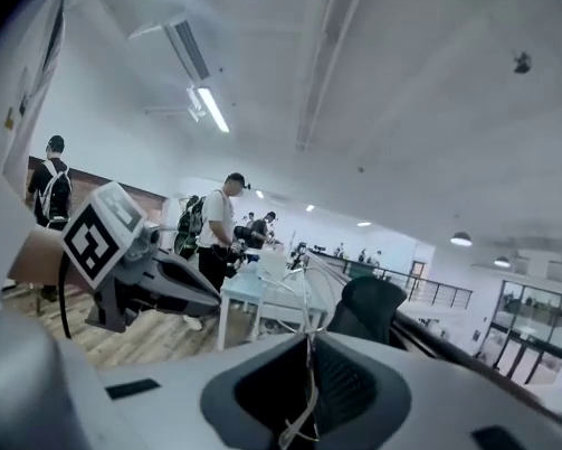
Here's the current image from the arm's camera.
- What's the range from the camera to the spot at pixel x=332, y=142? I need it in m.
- Its depth is about 3.559 metres.
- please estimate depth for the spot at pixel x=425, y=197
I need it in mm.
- Approximately 3580 millimetres.
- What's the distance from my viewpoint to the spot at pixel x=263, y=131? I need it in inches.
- Its depth is about 147.2 inches.
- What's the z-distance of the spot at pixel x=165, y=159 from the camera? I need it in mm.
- 3668 millimetres, roughly.
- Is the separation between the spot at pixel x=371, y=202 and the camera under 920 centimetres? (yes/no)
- Yes.
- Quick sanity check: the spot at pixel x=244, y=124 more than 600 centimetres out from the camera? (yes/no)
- No.
